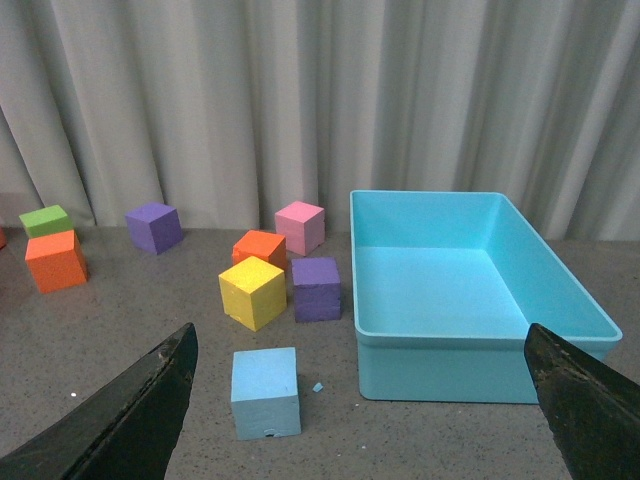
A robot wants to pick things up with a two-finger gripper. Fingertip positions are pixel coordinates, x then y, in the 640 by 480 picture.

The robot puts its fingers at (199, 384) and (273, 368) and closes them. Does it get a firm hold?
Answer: No

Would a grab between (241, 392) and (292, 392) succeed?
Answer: No

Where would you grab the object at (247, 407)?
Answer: [[224, 397], [309, 389]]

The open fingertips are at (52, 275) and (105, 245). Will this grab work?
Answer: No

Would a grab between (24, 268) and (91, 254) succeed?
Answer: Yes

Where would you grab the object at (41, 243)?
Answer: [[26, 269], [89, 254]]

